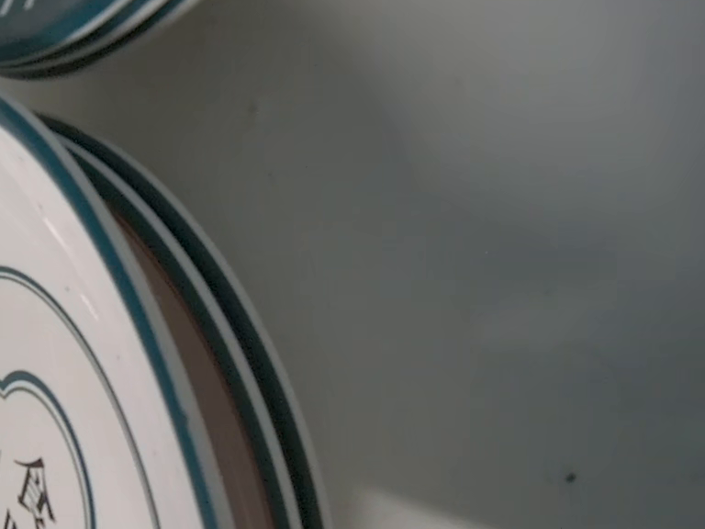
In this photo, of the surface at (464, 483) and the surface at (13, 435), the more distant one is the surface at (13, 435).
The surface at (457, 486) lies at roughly 110 millimetres from the camera.
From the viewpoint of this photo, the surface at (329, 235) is 113 millimetres away.
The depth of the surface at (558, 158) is 97 millimetres.
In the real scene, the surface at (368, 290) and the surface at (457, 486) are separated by 35 millimetres, point to point.
